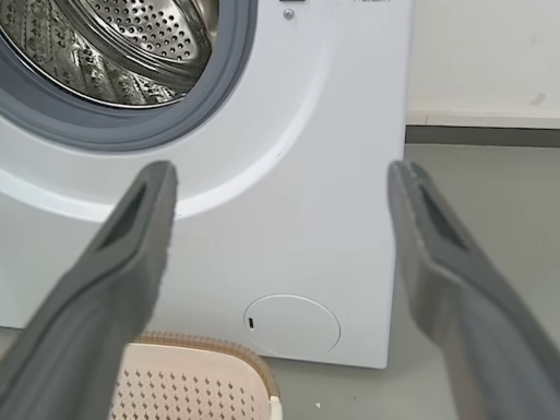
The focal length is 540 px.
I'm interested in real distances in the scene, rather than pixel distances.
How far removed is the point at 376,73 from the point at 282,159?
0.124 metres

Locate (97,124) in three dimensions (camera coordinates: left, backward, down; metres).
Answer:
(0.194, -0.559, -0.091)

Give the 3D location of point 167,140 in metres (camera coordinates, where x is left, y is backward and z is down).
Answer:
(0.115, -0.540, -0.072)

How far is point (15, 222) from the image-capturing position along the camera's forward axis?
621mm

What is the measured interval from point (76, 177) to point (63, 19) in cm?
37.6

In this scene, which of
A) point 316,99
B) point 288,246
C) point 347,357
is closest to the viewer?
point 316,99

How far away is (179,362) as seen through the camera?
58.7 cm

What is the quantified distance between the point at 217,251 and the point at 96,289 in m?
0.520

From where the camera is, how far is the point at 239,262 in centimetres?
60.3

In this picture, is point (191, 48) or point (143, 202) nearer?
point (143, 202)

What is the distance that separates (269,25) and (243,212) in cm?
19.5

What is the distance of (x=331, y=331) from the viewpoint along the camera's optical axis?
648 mm

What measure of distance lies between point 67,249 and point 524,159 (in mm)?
864

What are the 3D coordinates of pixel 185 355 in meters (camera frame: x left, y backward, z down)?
(0.101, -0.580, 0.150)

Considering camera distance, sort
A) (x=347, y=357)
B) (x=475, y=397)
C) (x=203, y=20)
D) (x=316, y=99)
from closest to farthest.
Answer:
(x=475, y=397) → (x=316, y=99) → (x=347, y=357) → (x=203, y=20)

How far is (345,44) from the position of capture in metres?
0.431

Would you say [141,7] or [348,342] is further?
[141,7]

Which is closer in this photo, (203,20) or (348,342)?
(348,342)

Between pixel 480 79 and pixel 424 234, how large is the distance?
3.351 feet

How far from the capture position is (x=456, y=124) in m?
1.076

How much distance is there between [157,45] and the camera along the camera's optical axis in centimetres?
86.9

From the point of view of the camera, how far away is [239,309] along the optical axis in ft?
2.130

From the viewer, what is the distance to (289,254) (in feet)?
1.914
